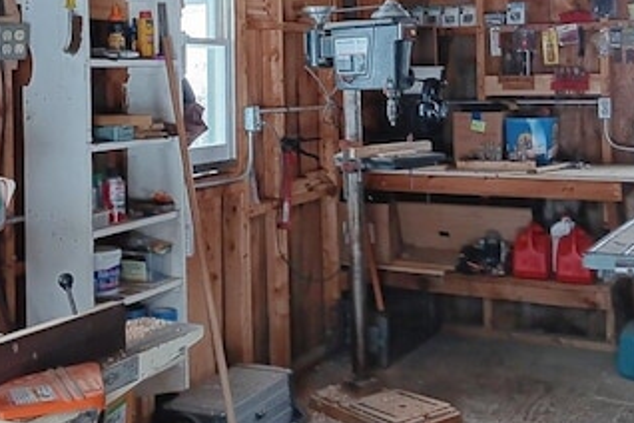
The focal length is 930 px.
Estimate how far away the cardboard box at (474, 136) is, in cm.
487.9
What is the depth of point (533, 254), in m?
4.625
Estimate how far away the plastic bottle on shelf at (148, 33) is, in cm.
312.5
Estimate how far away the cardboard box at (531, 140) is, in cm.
481.6
